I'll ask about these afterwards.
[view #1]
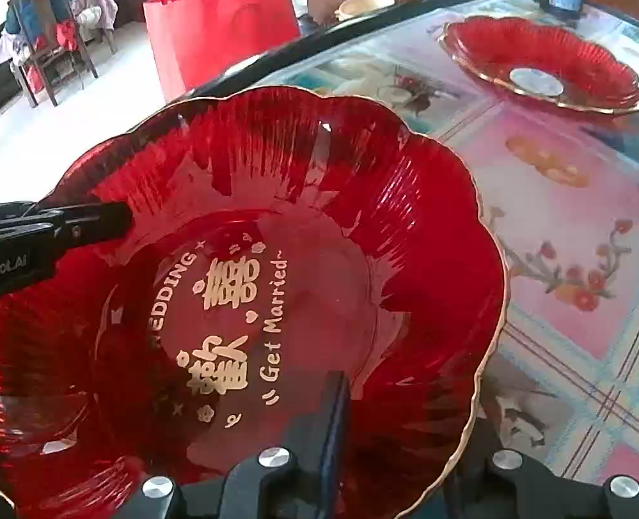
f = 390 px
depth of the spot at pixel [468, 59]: 239 mm
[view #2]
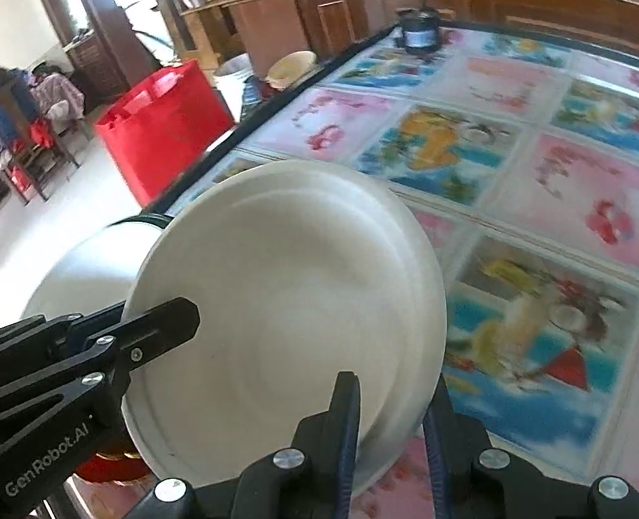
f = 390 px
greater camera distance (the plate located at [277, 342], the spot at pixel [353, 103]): the spot at pixel [353, 103]
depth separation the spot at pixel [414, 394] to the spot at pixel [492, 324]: 124 mm
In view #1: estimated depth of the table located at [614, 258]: 147 mm
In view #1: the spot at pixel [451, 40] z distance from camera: 242 mm
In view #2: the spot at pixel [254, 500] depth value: 64 mm
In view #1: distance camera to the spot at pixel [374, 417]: 114 mm
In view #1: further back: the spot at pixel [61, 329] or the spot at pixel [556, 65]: the spot at pixel [556, 65]
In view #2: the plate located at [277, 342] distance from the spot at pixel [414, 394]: 81 mm
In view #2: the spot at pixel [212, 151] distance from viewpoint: 447 mm
